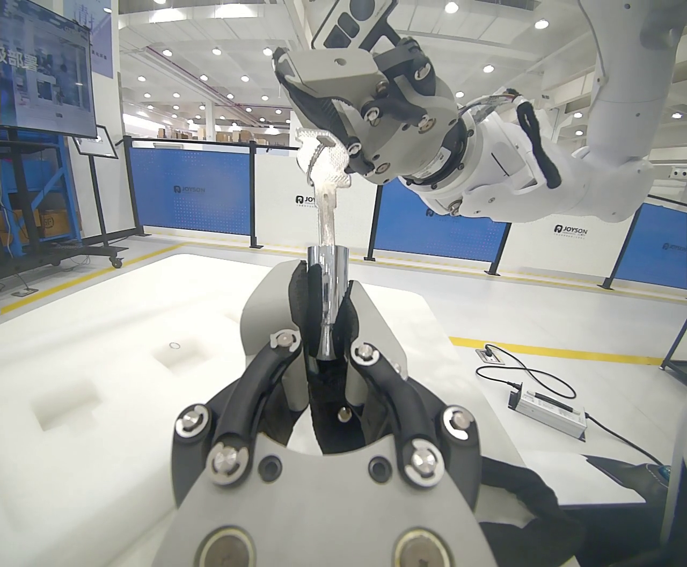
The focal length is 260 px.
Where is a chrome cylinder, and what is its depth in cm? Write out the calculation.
Location: (328, 262)
Endpoints: (327, 245), (327, 360)
Span in pixels = 360 - 245 = 115 px
Physical span ≈ 5.3 cm
Distance from the camera = focal length · physical span / span in pixels = 260 · 5.3 / 115 = 12.0 cm
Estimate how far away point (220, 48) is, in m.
3.85
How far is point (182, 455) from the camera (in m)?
0.06
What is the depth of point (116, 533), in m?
0.12
